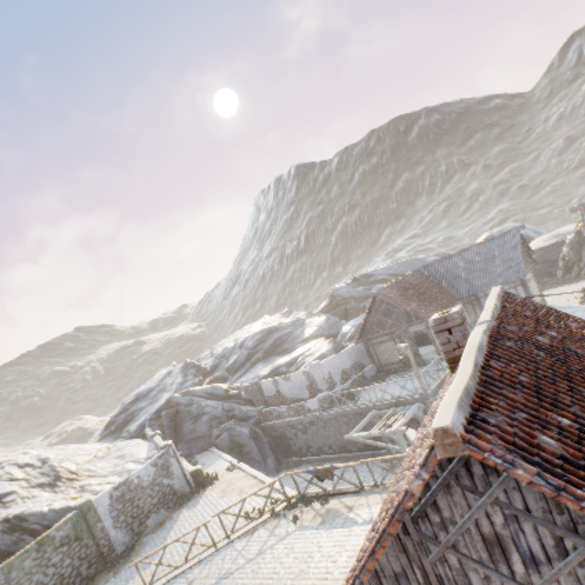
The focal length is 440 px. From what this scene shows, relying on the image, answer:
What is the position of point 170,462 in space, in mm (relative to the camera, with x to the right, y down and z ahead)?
(-6900, 9646, 23310)

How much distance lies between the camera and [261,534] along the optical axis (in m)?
16.0

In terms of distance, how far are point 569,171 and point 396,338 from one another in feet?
224

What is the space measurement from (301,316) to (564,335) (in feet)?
134

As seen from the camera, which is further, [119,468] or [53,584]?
[119,468]

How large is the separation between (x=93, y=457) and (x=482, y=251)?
3270 cm

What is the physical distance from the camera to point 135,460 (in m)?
27.7

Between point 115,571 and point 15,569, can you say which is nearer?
point 15,569

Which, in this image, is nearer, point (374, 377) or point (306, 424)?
point (306, 424)

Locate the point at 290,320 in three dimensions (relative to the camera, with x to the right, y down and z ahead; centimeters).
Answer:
(-41, 340, 4893)

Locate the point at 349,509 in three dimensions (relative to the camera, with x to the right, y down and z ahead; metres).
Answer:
(2.05, 7.94, 15.39)

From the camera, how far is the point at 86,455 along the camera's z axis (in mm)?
31773

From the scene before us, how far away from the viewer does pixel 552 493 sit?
3.95 meters

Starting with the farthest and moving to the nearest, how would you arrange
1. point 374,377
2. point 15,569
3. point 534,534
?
1. point 374,377
2. point 15,569
3. point 534,534

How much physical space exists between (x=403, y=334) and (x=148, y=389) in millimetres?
24954

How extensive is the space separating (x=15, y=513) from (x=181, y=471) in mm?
8421

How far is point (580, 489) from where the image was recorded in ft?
13.2

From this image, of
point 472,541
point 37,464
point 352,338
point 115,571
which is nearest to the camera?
point 472,541

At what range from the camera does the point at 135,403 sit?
4115 cm

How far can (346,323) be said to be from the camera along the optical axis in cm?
4688

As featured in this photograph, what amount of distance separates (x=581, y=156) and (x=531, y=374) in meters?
92.0

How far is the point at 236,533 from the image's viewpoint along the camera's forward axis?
16.7 m

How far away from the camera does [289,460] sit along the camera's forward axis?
103ft
